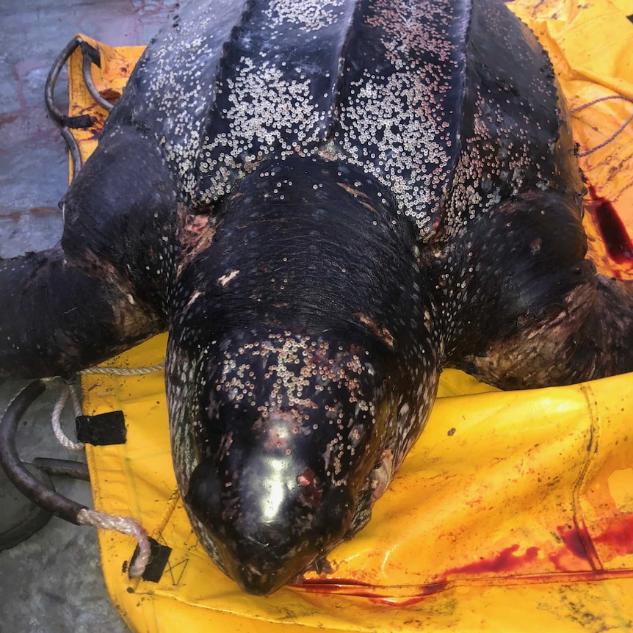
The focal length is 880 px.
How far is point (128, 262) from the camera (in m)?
1.128
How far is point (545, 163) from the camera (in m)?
1.134
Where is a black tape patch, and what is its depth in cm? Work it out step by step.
Location: (102, 429)
Opposite edges: (77, 429), (125, 428)
Size in pixels = sqrt((125 - 77)^2 + (429 - 428)^2) = 48 px
Real size ≈ 6.8 cm
Depth = focal length * real size / size in pixels = 880 * 6.8 / 48 = 124.7 cm
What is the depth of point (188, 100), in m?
1.095
